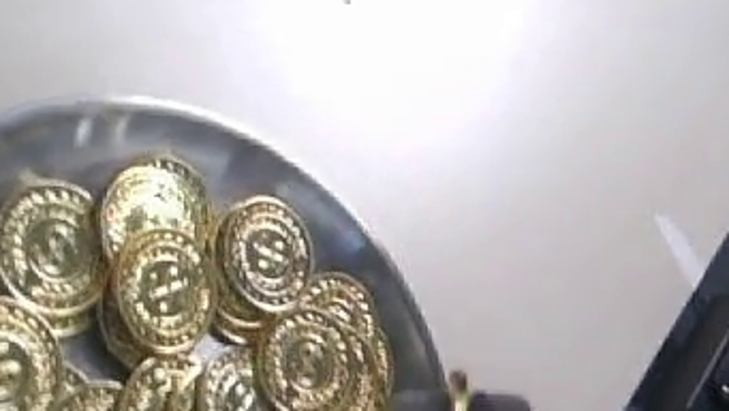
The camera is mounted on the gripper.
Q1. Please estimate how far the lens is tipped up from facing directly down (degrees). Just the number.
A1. 48

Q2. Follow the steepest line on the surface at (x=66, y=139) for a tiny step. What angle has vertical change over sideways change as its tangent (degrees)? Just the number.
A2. 30

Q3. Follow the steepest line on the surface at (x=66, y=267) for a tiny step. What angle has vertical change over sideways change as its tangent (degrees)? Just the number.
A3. 5

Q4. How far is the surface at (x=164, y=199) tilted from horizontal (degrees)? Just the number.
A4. 2

